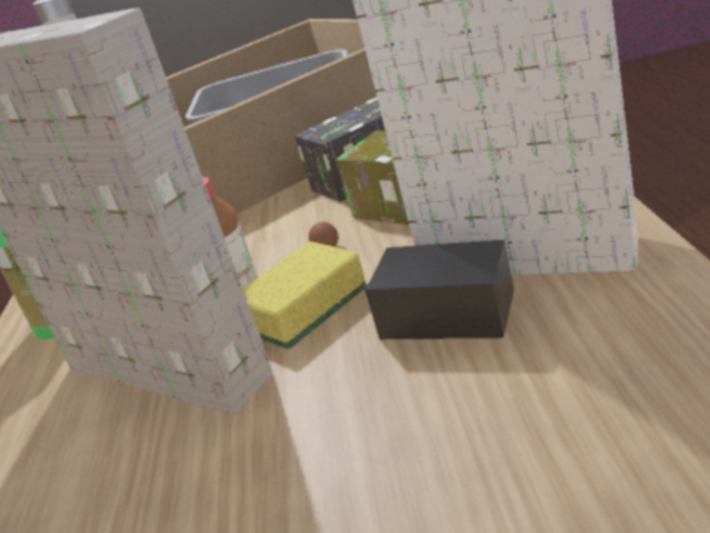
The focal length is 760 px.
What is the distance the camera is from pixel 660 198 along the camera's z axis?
2268mm

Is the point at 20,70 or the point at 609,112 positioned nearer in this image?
the point at 20,70

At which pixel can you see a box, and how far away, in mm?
(502, 76), 552 mm

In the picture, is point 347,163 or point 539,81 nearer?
point 539,81

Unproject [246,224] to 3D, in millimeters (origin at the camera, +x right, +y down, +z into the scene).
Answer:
(-125, -49, 871)

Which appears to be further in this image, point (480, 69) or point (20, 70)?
point (480, 69)

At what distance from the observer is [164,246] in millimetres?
503

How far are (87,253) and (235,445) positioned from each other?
0.18 m

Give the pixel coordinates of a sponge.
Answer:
(304, 292)

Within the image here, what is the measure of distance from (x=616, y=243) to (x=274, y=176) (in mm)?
449

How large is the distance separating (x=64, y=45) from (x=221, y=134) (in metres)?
0.42

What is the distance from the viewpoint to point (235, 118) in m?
0.87

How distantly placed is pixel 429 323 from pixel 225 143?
39.6 centimetres

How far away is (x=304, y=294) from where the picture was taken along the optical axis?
2.066 ft

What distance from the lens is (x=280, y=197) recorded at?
914mm

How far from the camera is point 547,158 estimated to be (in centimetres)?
57.6

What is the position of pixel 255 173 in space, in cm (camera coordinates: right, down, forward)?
(-11.9, -11.1, 90.3)

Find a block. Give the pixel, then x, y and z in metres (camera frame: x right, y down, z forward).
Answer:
[442, 291], at (0.064, 0.018, 0.565)

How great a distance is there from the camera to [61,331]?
658 millimetres

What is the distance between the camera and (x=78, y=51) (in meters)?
0.44
